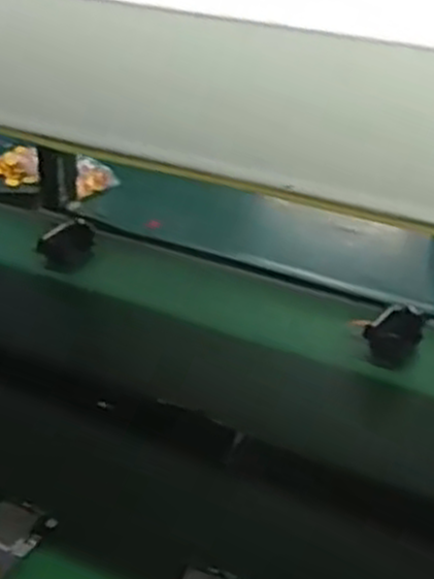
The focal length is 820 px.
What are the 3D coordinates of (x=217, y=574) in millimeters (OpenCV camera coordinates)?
(0, 228, 639)

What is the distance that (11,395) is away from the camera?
1353 mm

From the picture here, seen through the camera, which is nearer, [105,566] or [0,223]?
[105,566]

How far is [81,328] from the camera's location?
54.26 inches

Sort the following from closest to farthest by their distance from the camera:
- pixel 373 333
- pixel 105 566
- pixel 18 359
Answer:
pixel 105 566, pixel 373 333, pixel 18 359

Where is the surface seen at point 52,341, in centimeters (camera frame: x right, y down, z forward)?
(-27.7, 8.7, 136.5)

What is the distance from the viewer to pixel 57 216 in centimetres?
117.9

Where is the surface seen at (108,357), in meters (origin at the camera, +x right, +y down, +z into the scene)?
(-0.184, 0.116, 1.384)

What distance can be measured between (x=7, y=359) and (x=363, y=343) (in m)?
0.66

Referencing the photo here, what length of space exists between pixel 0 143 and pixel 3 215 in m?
0.28

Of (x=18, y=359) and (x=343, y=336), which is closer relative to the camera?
(x=343, y=336)

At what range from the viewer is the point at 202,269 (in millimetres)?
1049

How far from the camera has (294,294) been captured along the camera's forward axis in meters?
0.98

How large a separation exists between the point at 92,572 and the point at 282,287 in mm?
453

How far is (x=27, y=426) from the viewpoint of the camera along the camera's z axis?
1382 mm

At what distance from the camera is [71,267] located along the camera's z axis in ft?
3.47

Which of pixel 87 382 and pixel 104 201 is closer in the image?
pixel 104 201

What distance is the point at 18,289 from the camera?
1312 millimetres

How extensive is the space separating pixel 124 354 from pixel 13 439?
0.24m

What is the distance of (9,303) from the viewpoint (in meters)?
1.32

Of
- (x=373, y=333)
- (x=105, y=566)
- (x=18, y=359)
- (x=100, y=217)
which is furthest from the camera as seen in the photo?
(x=18, y=359)

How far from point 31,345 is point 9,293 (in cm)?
9.8

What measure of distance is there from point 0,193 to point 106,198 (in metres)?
0.16
